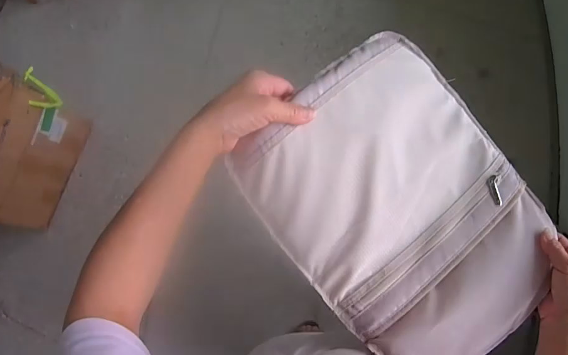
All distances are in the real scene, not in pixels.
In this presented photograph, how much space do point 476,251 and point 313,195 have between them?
7.92 inches

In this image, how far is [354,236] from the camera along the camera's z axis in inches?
15.57

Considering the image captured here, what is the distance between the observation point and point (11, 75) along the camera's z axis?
0.931 m

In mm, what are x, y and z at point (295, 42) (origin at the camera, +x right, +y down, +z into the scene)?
(48, -528, 1449)

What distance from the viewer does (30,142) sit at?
3.567 ft

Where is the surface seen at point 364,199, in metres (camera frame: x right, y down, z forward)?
(0.083, 0.022, 0.389)

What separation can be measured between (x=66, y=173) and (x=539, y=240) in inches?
60.29

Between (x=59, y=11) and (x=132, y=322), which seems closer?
(x=132, y=322)

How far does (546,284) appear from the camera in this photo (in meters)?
0.358

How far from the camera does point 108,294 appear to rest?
28.8cm

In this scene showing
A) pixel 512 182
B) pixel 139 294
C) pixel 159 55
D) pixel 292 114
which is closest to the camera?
pixel 139 294

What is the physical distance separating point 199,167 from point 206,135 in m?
0.028

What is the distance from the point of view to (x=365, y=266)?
1.315 ft

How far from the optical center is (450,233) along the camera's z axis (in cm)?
40.4

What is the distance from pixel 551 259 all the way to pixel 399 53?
0.301 m

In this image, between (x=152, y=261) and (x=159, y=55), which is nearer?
(x=152, y=261)

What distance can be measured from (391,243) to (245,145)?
18.7 centimetres

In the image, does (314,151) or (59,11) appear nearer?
(314,151)

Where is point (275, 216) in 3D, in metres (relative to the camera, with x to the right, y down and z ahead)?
(-0.009, 0.039, 0.384)

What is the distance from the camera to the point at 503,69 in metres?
1.370

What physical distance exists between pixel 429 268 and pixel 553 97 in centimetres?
138.0

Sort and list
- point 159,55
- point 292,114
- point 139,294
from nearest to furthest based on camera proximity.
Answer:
point 139,294 → point 292,114 → point 159,55

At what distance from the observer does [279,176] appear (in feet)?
1.232
